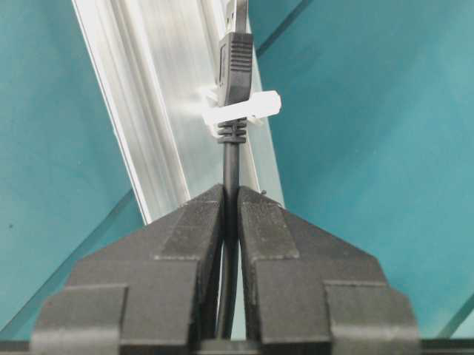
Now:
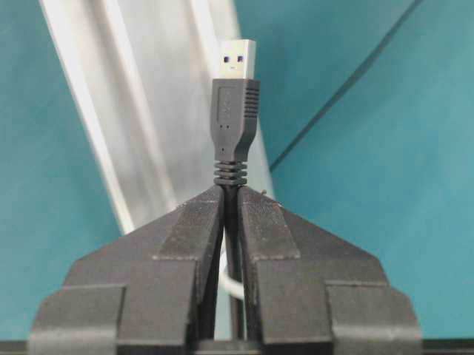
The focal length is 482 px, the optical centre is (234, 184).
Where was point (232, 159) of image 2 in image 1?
moved
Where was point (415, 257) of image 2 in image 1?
[404, 169]
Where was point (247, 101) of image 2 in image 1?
moved
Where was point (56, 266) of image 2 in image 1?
[23, 143]
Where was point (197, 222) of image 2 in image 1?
on the gripper
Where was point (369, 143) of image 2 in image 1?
[355, 40]
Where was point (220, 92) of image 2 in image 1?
moved
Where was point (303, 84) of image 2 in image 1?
out of view
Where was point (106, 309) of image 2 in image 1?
on the gripper
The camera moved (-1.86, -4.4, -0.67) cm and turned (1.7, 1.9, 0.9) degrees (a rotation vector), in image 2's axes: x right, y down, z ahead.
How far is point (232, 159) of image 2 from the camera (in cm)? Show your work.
Match in image 1: it moved, so can't triangulate
Depth: about 15.3 cm
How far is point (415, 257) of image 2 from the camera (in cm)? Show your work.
Match in image 1: (404, 169)
Lens distortion: small
Without the rotation = (404, 169) rotated by (-1.7, -1.9, -0.9) degrees = (386, 181)
Disparity in y = 181 - 257 = -76 px
Pixels from centre = 181 - 184 = -3 px
Depth = (focal length * move down - pixels from centre * move ahead) / disparity = (482 * (-4.4) - (-3) * (-0.67)) / (-76) = (-2120.8 - 2.01) / (-76) = -2122.81 / (-76) = 27.9 cm
